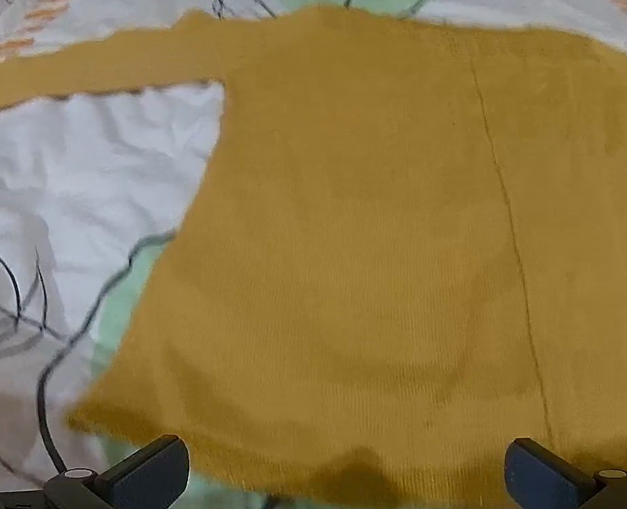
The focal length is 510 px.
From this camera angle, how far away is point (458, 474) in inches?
7.12

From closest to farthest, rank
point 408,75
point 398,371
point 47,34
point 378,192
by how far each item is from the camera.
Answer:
point 398,371 → point 378,192 → point 408,75 → point 47,34

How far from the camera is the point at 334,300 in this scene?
246mm

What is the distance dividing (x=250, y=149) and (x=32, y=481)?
0.783 ft

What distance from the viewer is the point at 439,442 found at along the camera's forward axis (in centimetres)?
19.2

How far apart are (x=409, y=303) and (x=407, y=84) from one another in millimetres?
209

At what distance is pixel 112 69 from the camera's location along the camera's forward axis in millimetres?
412

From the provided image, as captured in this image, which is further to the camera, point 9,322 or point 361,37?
point 361,37

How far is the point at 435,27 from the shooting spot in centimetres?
44.6

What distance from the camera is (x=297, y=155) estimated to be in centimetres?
32.1

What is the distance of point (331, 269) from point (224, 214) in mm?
73

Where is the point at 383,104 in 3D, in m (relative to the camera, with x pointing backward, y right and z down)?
(-0.358, 0.050, -0.111)

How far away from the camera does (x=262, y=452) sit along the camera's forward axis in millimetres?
191

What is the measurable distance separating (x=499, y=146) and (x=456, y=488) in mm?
235

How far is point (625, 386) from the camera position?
0.665 feet

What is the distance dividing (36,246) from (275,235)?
15.1cm

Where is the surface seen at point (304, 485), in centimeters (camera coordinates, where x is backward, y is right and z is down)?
(-18.1, -0.4, 8.9)

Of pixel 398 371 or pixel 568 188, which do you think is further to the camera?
pixel 568 188

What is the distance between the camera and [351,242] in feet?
0.888

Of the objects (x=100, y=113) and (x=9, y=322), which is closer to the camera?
(x=9, y=322)

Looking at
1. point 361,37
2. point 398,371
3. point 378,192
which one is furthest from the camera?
point 361,37

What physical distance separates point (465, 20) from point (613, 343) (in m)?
0.374

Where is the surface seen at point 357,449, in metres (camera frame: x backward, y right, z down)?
(-0.192, 0.017, 0.078)
